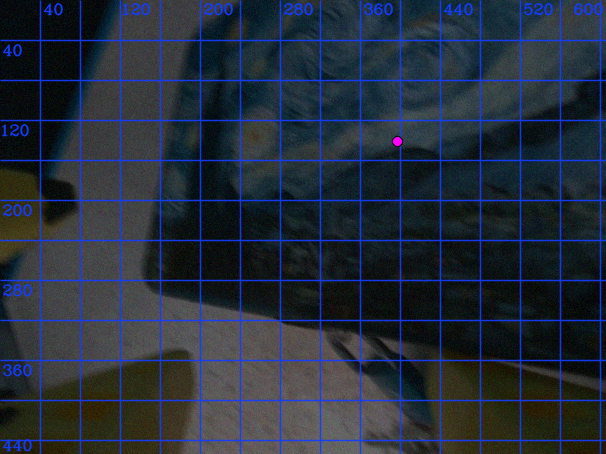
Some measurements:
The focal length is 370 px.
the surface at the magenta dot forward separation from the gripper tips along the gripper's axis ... 0.028 metres
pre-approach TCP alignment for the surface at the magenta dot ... right 0.023 metres and up 0.050 metres
